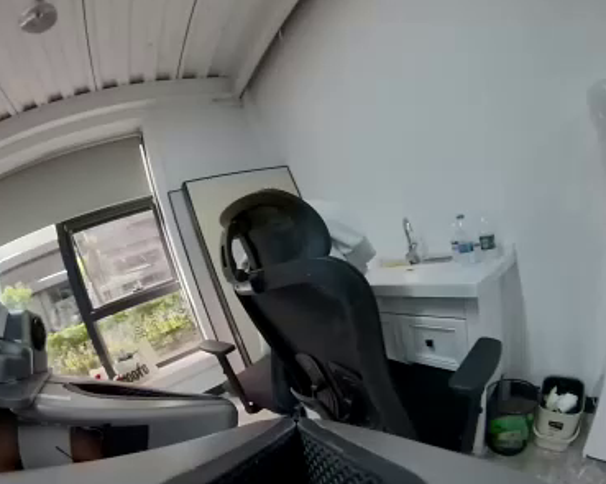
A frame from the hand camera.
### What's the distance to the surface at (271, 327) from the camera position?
Depth: 675 millimetres.

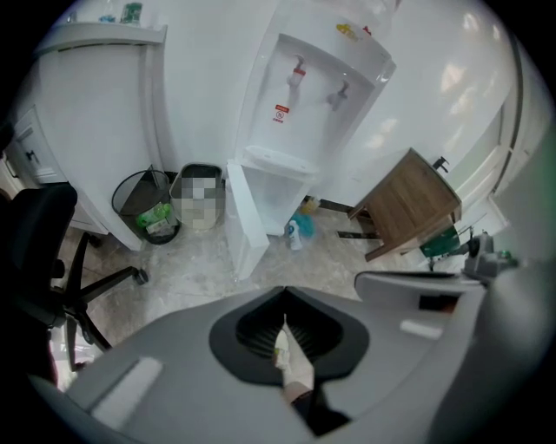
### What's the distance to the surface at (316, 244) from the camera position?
Depth: 791 millimetres.

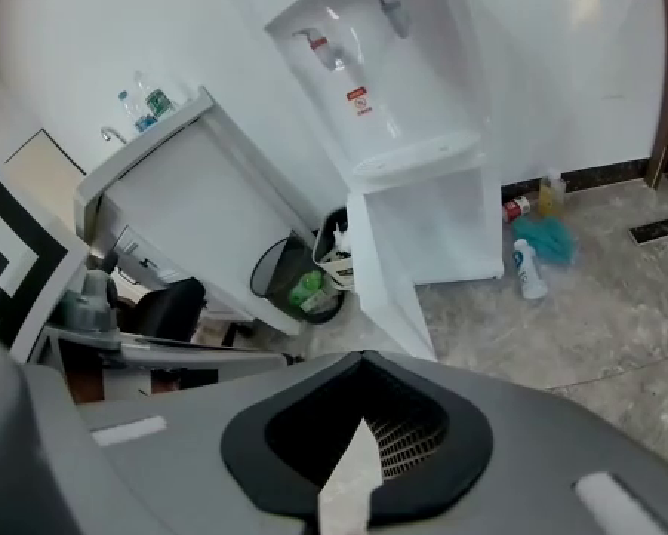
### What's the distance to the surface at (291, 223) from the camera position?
Depth: 926 millimetres.

